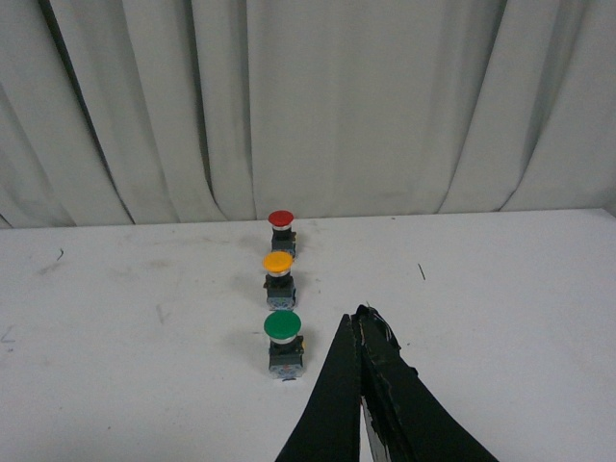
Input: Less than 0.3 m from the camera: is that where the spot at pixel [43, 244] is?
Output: nope
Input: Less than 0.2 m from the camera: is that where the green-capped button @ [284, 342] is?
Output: nope
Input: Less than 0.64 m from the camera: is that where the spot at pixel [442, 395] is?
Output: yep
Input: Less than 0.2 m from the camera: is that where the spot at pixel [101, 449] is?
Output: nope
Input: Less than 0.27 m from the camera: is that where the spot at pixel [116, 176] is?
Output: nope
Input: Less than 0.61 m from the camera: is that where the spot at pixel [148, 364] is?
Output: yep
